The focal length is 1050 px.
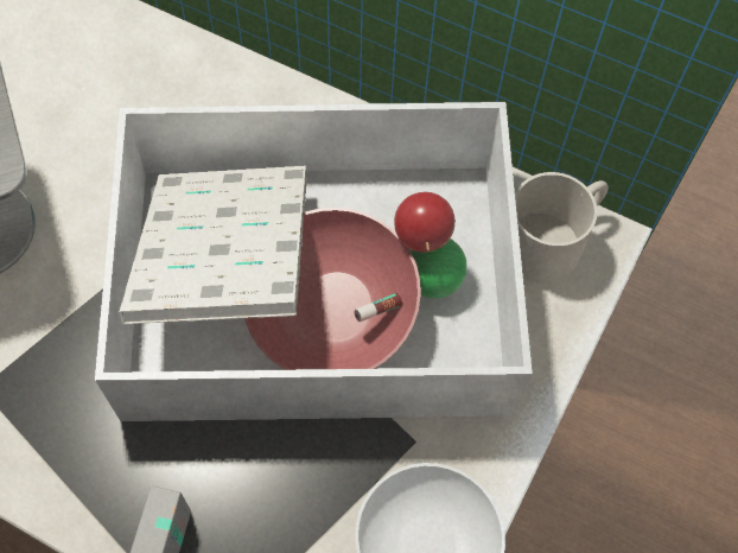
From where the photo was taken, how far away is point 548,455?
197.4cm

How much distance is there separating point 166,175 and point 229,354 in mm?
210

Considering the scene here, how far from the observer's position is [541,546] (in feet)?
6.229

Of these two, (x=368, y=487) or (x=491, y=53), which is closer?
(x=368, y=487)

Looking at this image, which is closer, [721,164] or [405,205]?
[405,205]

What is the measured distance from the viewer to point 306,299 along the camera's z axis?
1114mm

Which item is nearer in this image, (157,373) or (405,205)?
(157,373)

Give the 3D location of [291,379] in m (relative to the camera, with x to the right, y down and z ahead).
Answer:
(-0.071, 0.094, 0.965)

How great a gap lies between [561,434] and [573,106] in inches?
33.01

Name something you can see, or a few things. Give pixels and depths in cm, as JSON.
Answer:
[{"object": "ball", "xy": [440, 269], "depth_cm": 107.4}, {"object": "mug", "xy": [554, 221], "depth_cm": 117.3}, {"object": "bowl", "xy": [430, 538], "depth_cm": 101.6}]

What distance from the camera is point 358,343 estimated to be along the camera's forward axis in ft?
3.584

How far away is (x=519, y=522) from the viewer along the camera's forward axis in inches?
75.46

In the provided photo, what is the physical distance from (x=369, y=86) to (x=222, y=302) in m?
0.652

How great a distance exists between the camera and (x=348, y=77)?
1.529 metres

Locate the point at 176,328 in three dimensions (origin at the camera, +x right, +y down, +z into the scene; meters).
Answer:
(-0.204, 0.055, 1.106)

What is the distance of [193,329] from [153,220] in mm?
124

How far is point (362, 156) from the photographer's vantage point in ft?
3.839

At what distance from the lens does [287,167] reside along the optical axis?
1.135 metres
